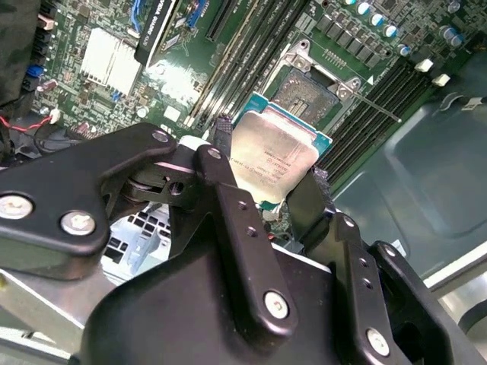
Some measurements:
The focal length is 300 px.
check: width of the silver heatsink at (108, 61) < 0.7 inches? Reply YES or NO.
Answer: NO
